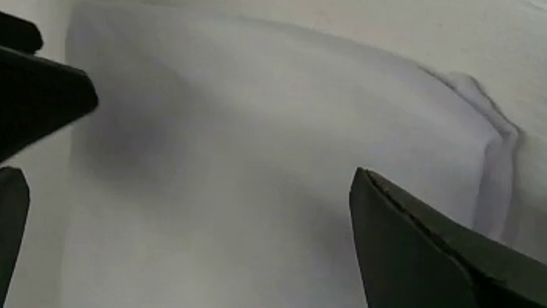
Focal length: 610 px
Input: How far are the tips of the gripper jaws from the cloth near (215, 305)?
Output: That's about 190 mm.
